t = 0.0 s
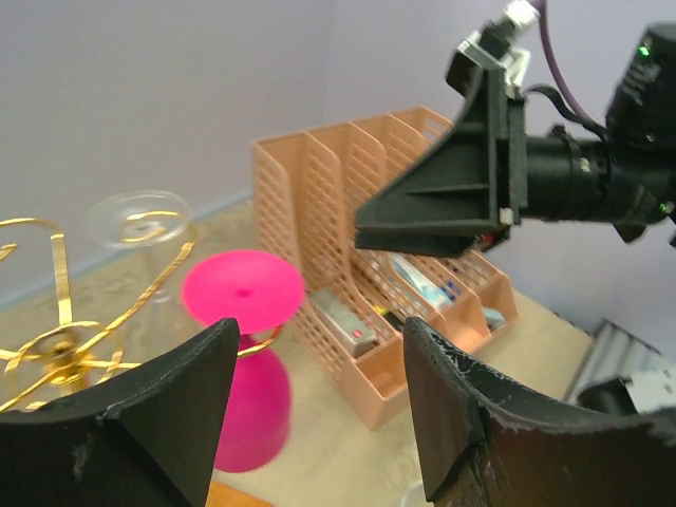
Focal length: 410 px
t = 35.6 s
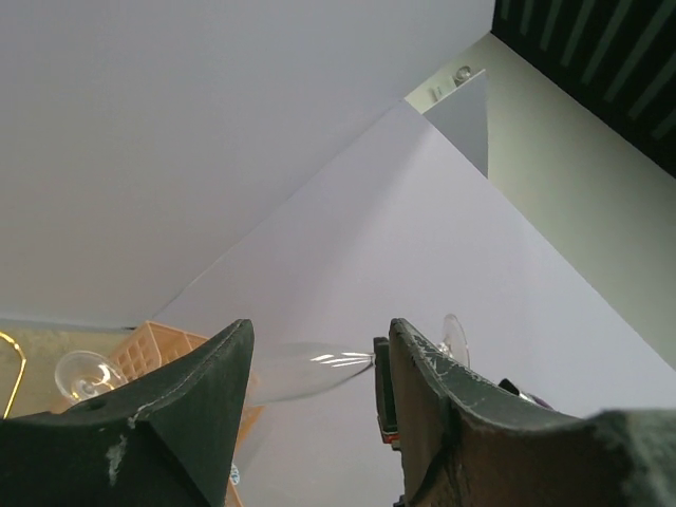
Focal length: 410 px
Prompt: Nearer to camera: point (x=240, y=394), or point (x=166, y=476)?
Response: point (x=166, y=476)

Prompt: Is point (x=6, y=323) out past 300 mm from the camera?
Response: yep

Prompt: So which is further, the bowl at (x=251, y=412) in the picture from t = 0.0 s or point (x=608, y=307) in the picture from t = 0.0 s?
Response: point (x=608, y=307) in the picture from t = 0.0 s

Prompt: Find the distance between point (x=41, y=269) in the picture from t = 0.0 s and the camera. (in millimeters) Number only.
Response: 665

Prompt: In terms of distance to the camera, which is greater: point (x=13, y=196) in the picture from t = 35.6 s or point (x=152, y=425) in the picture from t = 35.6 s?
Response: point (x=13, y=196) in the picture from t = 35.6 s

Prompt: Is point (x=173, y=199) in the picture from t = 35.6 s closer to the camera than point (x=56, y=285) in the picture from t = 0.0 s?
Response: nope

